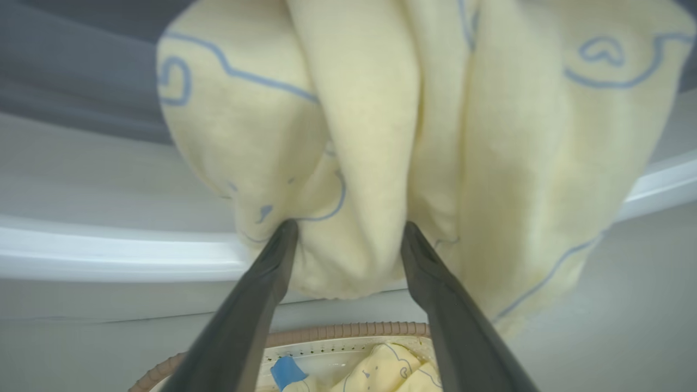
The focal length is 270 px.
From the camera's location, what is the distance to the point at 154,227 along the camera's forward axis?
0.116 meters

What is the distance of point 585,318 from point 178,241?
526mm

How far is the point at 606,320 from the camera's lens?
1.246 ft

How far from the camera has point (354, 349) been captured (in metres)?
0.301

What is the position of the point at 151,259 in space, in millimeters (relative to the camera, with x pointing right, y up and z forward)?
(-93, -33, 123)

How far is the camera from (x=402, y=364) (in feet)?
0.858

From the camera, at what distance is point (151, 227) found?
0.379ft

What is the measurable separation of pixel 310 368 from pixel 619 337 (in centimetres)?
44.7

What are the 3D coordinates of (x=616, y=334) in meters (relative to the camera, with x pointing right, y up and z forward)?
(0.395, -0.215, 0.372)

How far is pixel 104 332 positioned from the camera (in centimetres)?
31.2

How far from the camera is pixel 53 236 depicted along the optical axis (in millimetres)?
102

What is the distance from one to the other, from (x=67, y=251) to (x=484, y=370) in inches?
6.16

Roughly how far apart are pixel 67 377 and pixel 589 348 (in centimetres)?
67.7

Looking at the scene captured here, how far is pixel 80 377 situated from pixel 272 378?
238 mm

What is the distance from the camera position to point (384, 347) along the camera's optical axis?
10.91 inches

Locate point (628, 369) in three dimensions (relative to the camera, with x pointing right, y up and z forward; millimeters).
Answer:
(396, -256, 350)

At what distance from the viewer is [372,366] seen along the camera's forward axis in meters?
0.269
